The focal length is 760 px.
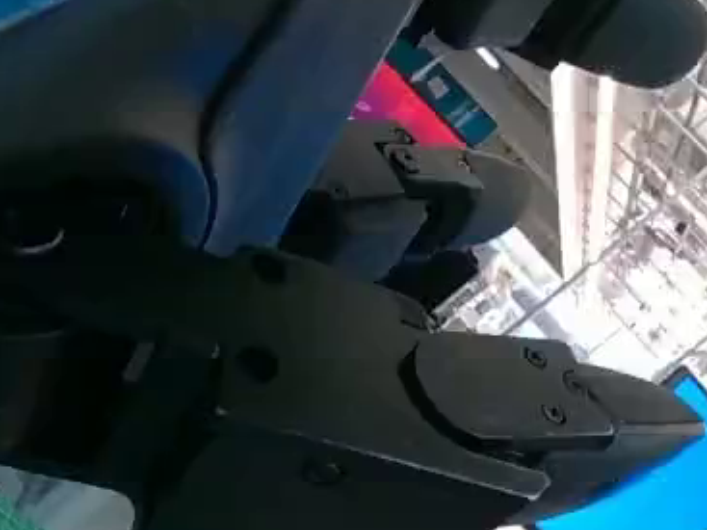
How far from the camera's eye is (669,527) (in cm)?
106.2

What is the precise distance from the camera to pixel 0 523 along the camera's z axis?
0.41 m

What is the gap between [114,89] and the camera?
6.1 cm

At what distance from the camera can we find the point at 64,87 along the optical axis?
0.190 ft

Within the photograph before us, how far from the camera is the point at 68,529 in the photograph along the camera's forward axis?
1314 millimetres

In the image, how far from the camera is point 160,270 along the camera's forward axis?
6.7cm

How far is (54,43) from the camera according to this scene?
5.5 centimetres

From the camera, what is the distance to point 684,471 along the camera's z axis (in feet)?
3.53

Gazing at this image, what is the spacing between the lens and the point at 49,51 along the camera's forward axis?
2.17 inches
